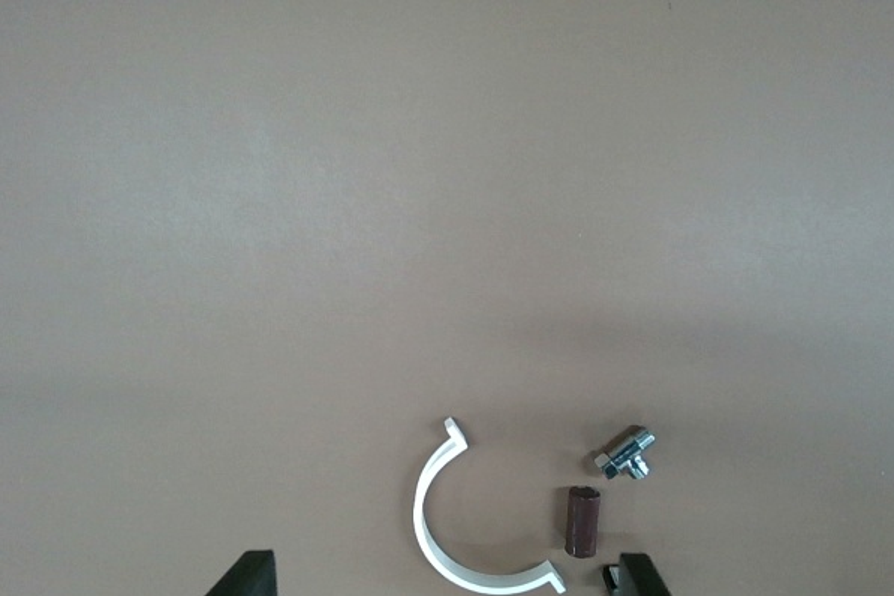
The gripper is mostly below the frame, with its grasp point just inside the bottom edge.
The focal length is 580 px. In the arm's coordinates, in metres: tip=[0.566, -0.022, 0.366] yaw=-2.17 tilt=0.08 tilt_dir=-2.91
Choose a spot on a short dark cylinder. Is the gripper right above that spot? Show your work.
Short dark cylinder: at (584, 497)
Spot straight below the gripper: (448, 376)
Error right in the picture ~ 0.122 m
Error up in the picture ~ -0.115 m
Picture right, in the arm's axes = (cos(yaw), sin(yaw)) = (cos(-2.17), sin(-2.17)) = (-0.564, -0.826)
Picture up, in the arm's axes = (-sin(yaw), cos(yaw)) = (0.826, -0.564)
Move = error right * picture right + error up * picture up = 0.122 * (-0.564, -0.826) + (-0.115) * (0.826, -0.564) = (-0.164, -0.036) m
Goal = tip + move = (0.566, -0.022) + (-0.164, -0.036) = (0.402, -0.058) m
Distance to move = sqrt((-0.164)**2 + (-0.036)**2) = 0.168 m
Lined up (within 0.02 m)? 0.168 >= 0.02, so no
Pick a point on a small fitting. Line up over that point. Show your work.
Small fitting: at (620, 460)
Spot straight below the gripper: (448, 376)
Error right in the picture ~ 0.156 m
Error up in the picture ~ -0.081 m
Picture right, in the arm's axes = (cos(yaw), sin(yaw)) = (cos(-2.17), sin(-2.17)) = (-0.564, -0.826)
Picture up, in the arm's axes = (-sin(yaw), cos(yaw)) = (0.826, -0.564)
Move = error right * picture right + error up * picture up = 0.156 * (-0.564, -0.826) + (-0.081) * (0.826, -0.564) = (-0.155, -0.083) m
Goal = tip + move = (0.566, -0.022) + (-0.155, -0.083) = (0.411, -0.105) m
Distance to move = sqrt((-0.155)**2 + (-0.083)**2) = 0.176 m
Lined up already (within 0.02 m)? 0.176 >= 0.02, so no
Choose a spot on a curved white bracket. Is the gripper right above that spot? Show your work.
Curved white bracket: at (500, 584)
Spot straight below the gripper: (448, 376)
Error right in the picture ~ 0.044 m
Error up in the picture ~ -0.200 m
Picture right, in the arm's axes = (cos(yaw), sin(yaw)) = (cos(-2.17), sin(-2.17)) = (-0.564, -0.826)
Picture up, in the arm's axes = (-sin(yaw), cos(yaw)) = (0.826, -0.564)
Move = error right * picture right + error up * picture up = 0.044 * (-0.564, -0.826) + (-0.200) * (0.826, -0.564) = (-0.190, 0.076) m
Goal = tip + move = (0.566, -0.022) + (-0.190, 0.076) = (0.376, 0.054) m
Distance to move = sqrt((-0.190)**2 + 0.076**2) = 0.205 m
Lined up (within 0.02 m)? 0.205 >= 0.02, so no
